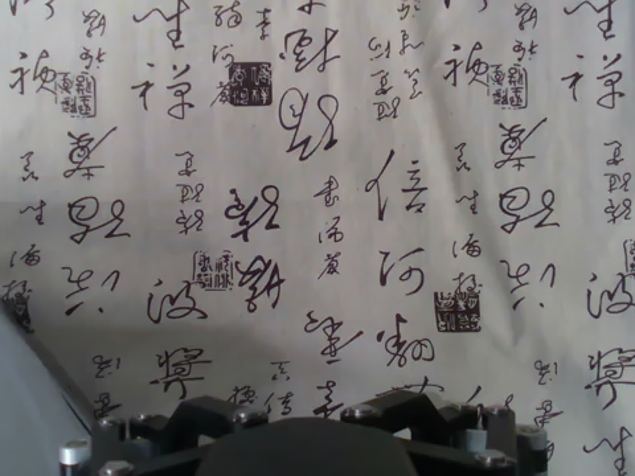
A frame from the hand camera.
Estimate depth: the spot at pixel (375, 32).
Somewhere near 424 mm.
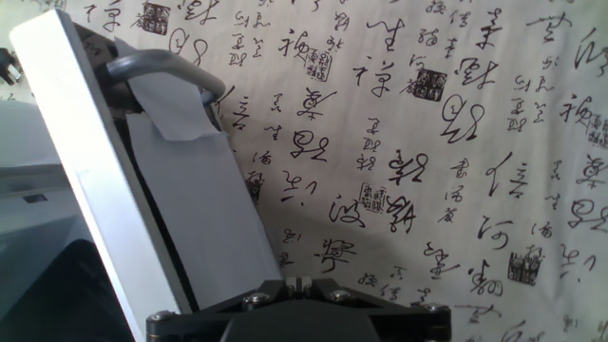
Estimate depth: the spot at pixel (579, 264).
Somewhere near 457 mm.
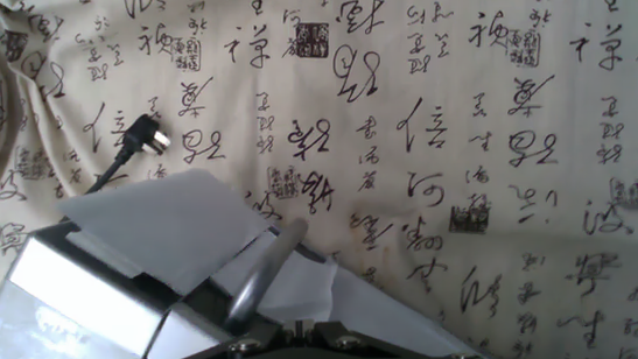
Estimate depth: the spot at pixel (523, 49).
Somewhere near 468 mm.
